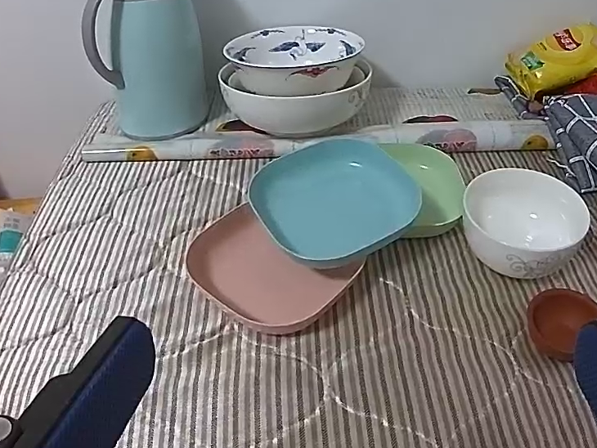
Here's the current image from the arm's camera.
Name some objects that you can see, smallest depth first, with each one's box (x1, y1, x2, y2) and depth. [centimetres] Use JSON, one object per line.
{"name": "pink square plate", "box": [186, 204, 365, 334], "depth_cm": 44.6}
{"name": "blue square plate", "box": [248, 139, 422, 268], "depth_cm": 47.2}
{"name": "white bowl", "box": [463, 168, 590, 279], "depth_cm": 48.8}
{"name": "green plate", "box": [380, 144, 465, 238], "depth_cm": 55.1}
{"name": "white bowl", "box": [219, 60, 372, 137], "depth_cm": 56.8}
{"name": "rolled patterned sheet", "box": [80, 88, 554, 163], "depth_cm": 68.3}
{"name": "white bowl", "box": [223, 25, 365, 96], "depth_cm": 69.3}

